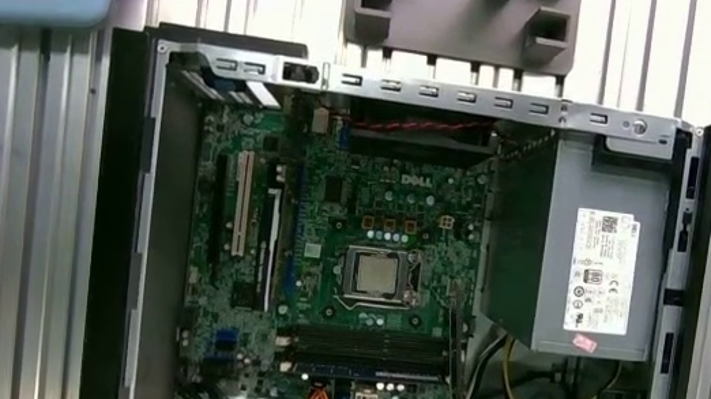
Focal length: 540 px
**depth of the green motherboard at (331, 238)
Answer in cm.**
I'd estimate 46.1 cm.

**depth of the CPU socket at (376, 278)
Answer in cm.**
I'd estimate 46.4 cm.

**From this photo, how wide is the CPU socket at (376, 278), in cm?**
Around 5.9 cm, I'd say.

